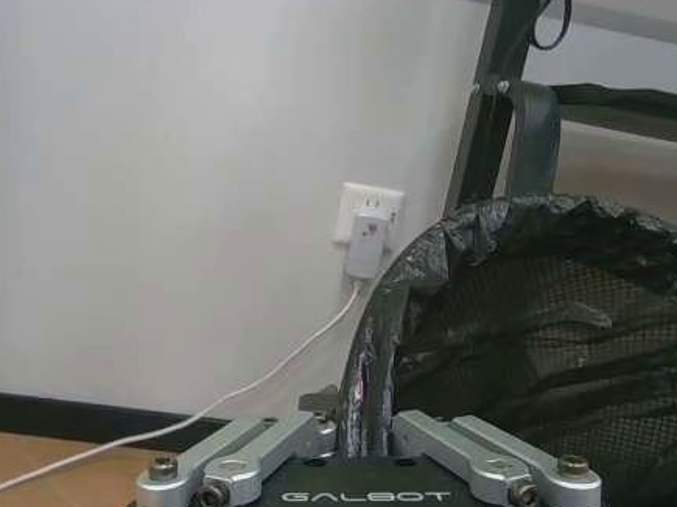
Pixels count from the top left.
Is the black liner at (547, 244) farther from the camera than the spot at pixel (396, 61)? nope
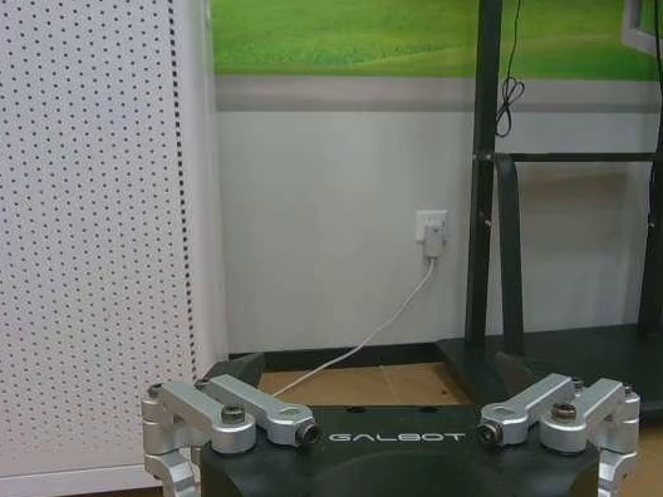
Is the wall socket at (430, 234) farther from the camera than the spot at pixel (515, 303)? yep
